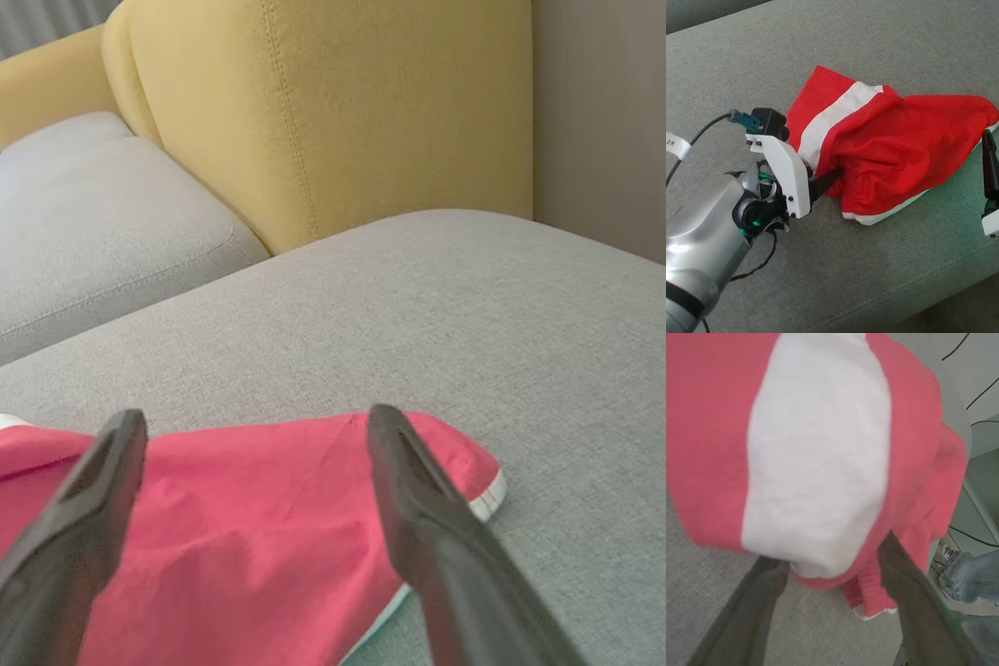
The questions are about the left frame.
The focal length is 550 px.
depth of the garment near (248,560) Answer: 7.1in
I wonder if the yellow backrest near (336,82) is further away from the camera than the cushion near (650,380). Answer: yes
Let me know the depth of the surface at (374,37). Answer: 21.9in
